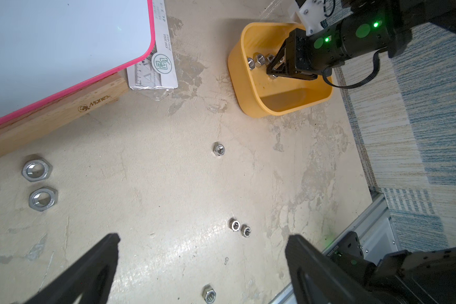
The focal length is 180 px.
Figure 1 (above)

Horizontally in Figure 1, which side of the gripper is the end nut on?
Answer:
left
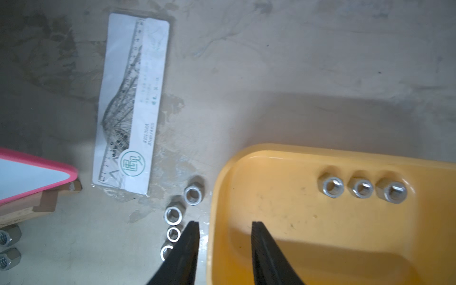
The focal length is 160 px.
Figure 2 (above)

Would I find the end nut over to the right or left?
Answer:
right
